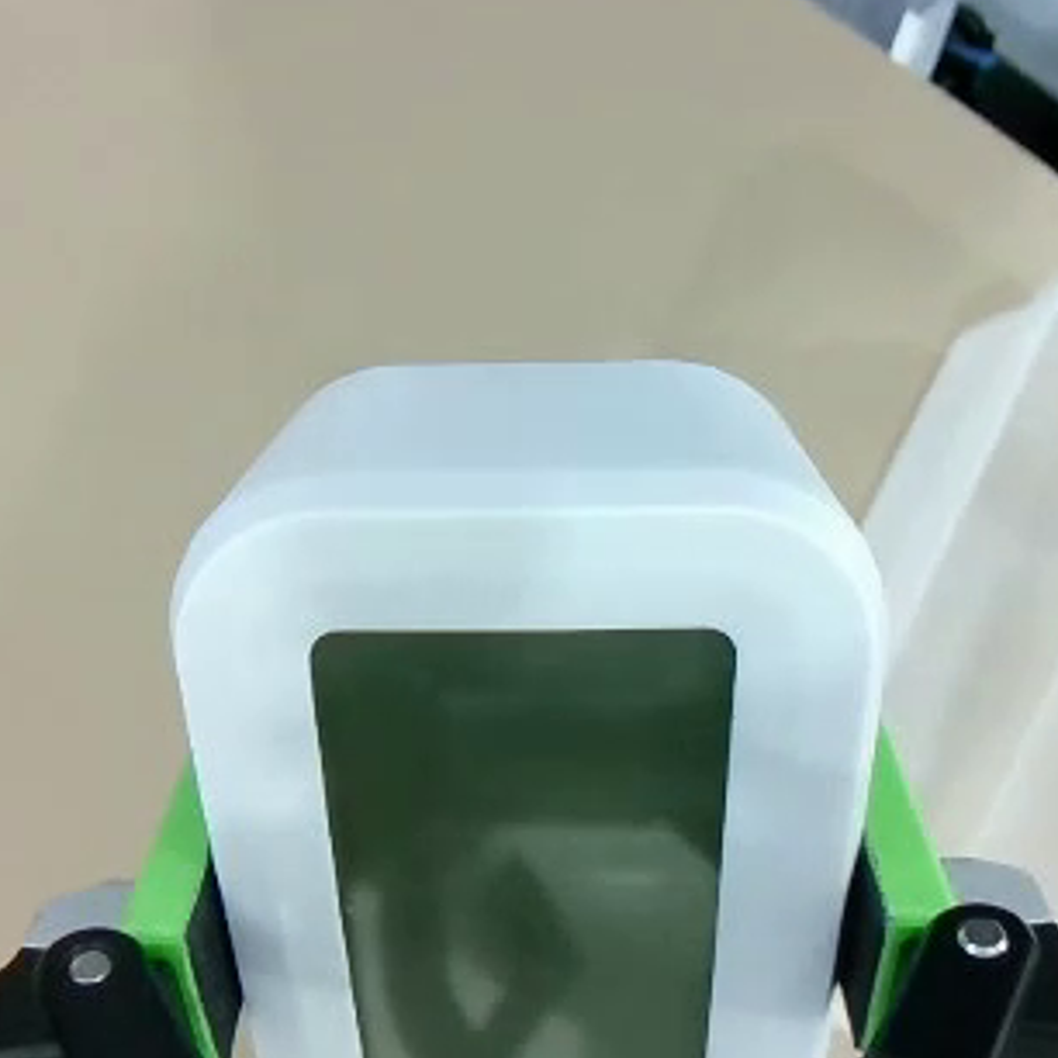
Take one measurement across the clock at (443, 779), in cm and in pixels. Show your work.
True size ≈ 6.0 cm
Opposite edges: (198, 785), (865, 769)
Size in pixels = √((865 - 198)² + (785 - 769)²) = 667 px
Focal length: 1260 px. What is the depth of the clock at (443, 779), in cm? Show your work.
Depth = focal length · true size / size in pixels = 1260 · 6.0 / 667 = 11.3 cm
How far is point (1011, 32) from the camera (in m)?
1.57
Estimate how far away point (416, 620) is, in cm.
10.4
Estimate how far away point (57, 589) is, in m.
0.48
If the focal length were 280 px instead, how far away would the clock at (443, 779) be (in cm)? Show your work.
Depth = focal length · true size / size in pixels = 280 · 6.0 / 667 = 2.5 cm
